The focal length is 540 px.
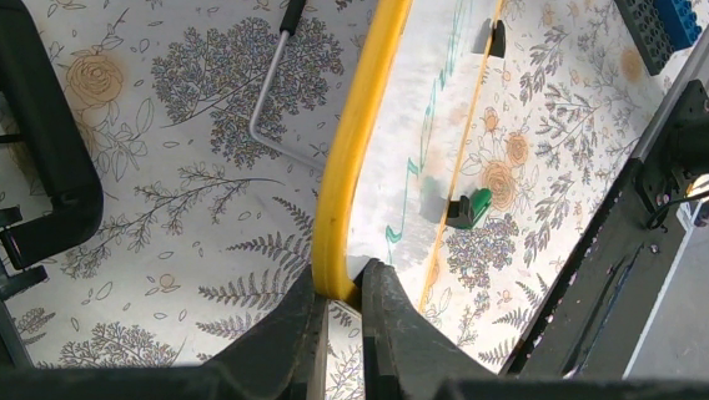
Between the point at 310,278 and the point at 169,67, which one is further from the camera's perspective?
the point at 169,67

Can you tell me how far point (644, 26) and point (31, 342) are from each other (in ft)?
2.092

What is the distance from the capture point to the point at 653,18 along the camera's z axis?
0.601m

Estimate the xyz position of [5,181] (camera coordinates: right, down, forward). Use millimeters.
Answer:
(-169, -9, 259)

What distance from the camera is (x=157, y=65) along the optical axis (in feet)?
1.001

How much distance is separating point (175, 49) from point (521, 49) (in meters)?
0.309

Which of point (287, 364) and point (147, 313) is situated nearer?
point (287, 364)

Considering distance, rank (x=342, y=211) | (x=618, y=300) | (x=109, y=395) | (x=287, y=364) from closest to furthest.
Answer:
1. (x=109, y=395)
2. (x=287, y=364)
3. (x=342, y=211)
4. (x=618, y=300)

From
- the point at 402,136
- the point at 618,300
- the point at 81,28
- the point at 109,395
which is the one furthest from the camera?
the point at 618,300

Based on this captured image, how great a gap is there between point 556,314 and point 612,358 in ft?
0.312

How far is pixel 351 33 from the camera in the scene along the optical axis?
14.96 inches

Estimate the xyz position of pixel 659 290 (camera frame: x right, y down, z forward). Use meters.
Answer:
(0.330, 0.098, 0.571)

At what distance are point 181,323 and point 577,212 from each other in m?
0.376

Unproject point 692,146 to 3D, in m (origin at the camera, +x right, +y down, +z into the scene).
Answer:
(0.369, -0.059, 0.580)

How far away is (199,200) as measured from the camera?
0.311 metres

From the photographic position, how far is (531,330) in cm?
45.9

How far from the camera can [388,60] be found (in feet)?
0.358

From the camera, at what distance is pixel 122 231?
0.287m

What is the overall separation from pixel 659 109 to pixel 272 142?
1.622 feet

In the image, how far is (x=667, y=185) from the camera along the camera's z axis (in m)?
0.586

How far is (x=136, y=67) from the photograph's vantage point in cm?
29.8

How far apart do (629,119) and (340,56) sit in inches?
14.33

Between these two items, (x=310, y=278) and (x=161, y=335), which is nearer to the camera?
(x=310, y=278)
